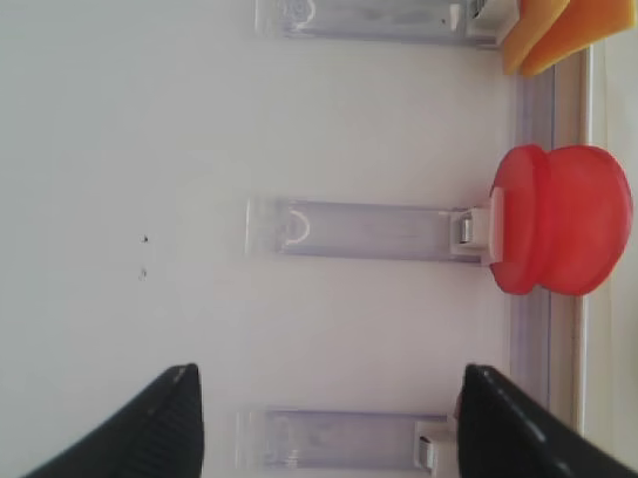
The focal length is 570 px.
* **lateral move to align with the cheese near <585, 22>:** 136 millimeters to the right
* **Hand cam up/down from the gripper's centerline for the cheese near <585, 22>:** Up
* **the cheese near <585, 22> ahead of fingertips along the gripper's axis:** 223 millimeters
